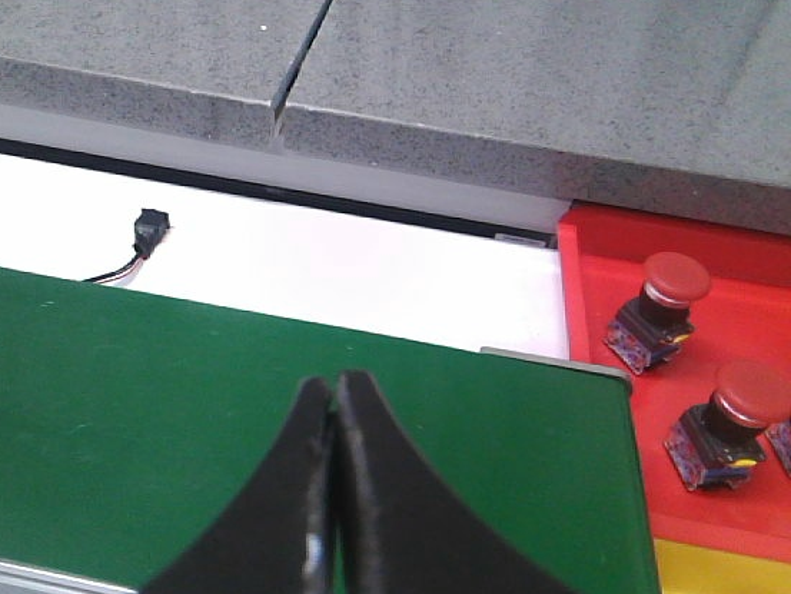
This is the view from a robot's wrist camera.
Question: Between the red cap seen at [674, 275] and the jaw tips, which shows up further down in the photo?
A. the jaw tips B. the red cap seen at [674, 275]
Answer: A

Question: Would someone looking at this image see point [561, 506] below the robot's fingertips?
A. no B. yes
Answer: B

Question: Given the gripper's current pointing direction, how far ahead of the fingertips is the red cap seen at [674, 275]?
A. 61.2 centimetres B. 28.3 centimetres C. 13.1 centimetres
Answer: B

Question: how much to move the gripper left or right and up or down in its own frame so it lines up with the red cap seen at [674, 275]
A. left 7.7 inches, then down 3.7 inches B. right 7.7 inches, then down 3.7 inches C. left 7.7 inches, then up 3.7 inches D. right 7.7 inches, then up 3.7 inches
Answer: B

